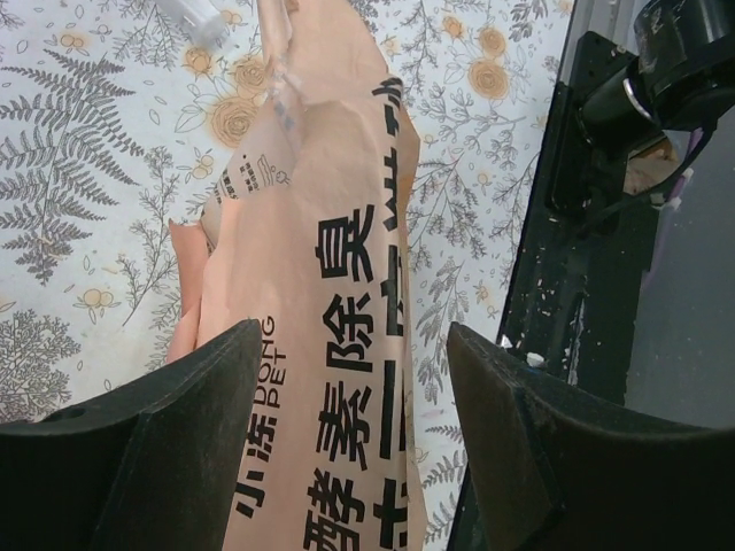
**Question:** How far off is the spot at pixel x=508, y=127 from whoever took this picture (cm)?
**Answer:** 38.8 centimeters.

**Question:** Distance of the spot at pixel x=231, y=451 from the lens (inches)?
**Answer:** 4.6 inches.

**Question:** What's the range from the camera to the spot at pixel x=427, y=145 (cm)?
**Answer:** 36.2 centimeters.

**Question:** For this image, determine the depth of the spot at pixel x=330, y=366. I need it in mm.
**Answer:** 140 millimeters.

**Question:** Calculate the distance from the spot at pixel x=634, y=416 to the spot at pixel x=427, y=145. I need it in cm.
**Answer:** 31.4 centimeters.

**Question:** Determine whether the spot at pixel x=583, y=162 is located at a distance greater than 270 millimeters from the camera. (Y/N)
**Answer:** Y.

